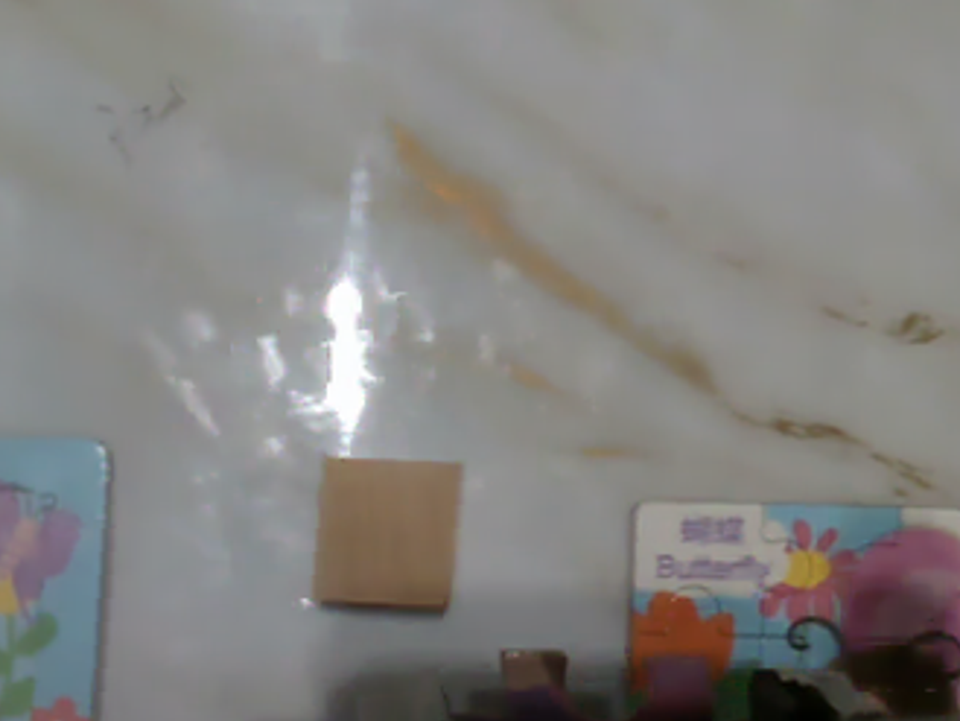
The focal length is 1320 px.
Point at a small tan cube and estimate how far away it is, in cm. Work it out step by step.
Pixel: (386, 500)
Edge pixels: (382, 605), (393, 462)
Apparent size = √((393 - 382)² + (605 - 462)²) = 143 px
True size ≈ 2.9 cm
Depth = focal length × true size / apparent size = 1320 × 2.9 / 143 = 26.8 cm
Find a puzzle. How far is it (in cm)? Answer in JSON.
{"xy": [774, 585], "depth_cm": 29.9}
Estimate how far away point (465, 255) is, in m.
0.305
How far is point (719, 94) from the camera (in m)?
0.309
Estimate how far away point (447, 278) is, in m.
0.304
